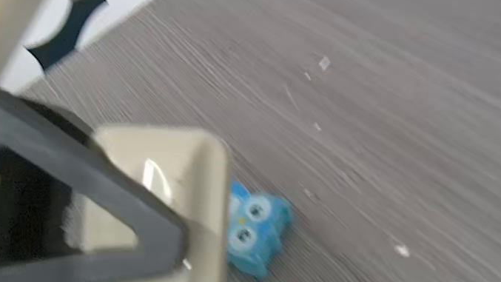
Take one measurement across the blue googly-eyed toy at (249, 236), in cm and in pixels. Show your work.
Real span ≈ 5.2 cm
Edge pixels: (238, 271), (264, 192)
Apparent span = √((264 − 238)² + (271 − 192)²) = 83 px
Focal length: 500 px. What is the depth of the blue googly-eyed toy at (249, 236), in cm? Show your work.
Depth = focal length × real span / apparent span = 500 × 5.2 / 83 = 31.3 cm
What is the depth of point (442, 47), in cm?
37.8
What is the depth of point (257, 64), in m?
0.443
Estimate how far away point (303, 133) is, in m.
0.377
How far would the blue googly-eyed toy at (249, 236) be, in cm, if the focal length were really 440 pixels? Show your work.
Depth = focal length × real span / apparent span = 440 × 5.2 / 83 = 27.6 cm
